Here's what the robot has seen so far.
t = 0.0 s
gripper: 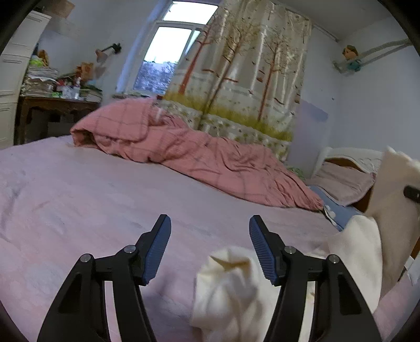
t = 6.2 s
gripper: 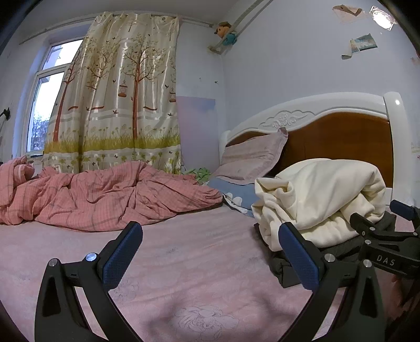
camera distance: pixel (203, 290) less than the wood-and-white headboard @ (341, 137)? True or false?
True
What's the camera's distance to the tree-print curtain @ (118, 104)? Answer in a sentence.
The distance from the camera to the tree-print curtain @ (118, 104) comes out to 97.5 cm.
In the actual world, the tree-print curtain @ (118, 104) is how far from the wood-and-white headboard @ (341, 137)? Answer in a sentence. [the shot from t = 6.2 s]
A straight line from the tree-print curtain @ (118, 104) to the wood-and-white headboard @ (341, 137) would be 138.9 cm long.
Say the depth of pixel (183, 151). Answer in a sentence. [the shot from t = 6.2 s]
The distance from the camera to pixel (183, 151) is 138.6 cm.
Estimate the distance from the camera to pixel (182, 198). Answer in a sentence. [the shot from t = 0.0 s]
The depth of pixel (182, 198) is 49.0 cm.
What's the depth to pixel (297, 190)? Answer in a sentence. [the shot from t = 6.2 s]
The distance from the camera to pixel (297, 190) comes out to 25.3 cm.
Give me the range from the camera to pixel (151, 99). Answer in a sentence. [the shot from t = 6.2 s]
From where the picture was taken, pixel (151, 99) is about 116.3 cm away.
